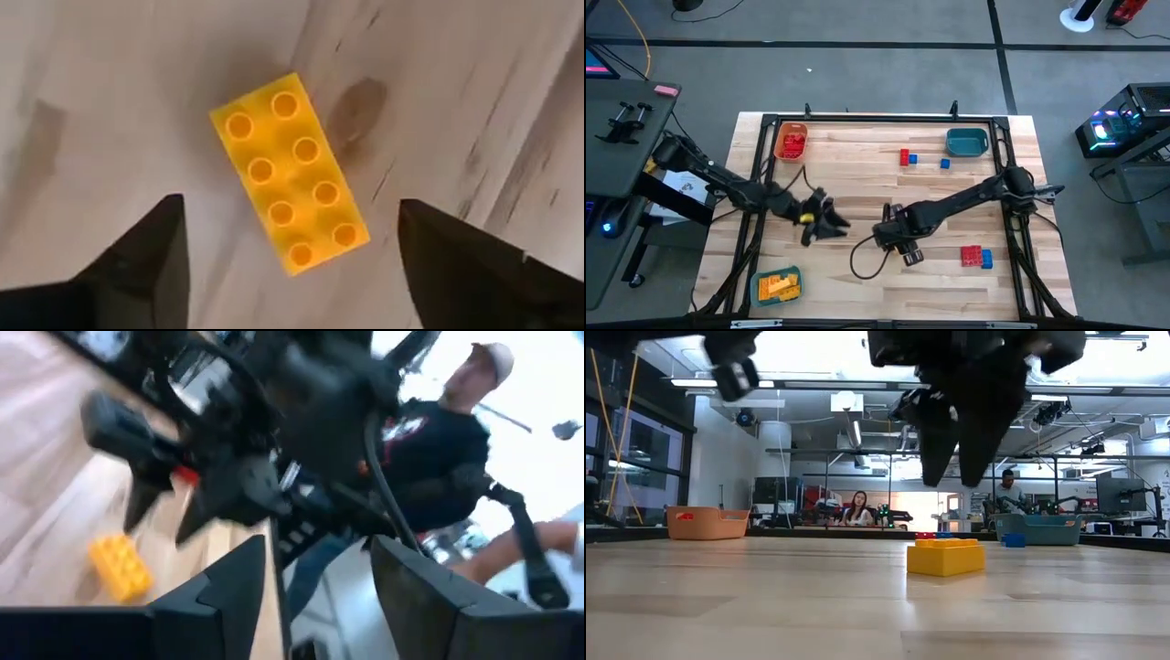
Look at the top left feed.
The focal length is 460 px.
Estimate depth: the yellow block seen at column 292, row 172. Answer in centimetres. About 16 centimetres.
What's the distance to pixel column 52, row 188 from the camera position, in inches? Its depth is about 7 inches.
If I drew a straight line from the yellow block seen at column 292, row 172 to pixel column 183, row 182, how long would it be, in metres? Straight line: 0.04 metres.
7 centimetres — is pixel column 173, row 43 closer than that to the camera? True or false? False.
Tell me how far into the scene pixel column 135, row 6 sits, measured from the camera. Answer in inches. 6 inches, roughly.
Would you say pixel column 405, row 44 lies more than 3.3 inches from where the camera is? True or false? True.
